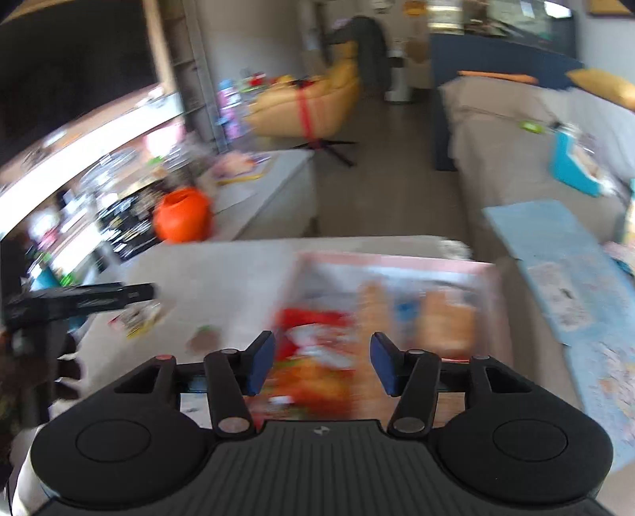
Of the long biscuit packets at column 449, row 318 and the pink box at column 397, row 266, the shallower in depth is the long biscuit packets.
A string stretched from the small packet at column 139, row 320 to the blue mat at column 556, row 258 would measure 71 cm.
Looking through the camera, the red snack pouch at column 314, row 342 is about 25 cm away.
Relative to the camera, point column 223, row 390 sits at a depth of 7 cm.
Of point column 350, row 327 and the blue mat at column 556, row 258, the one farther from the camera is the blue mat at column 556, row 258.
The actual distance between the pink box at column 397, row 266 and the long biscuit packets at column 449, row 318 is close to 7 cm.
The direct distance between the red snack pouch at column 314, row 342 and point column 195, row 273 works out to 25 cm.
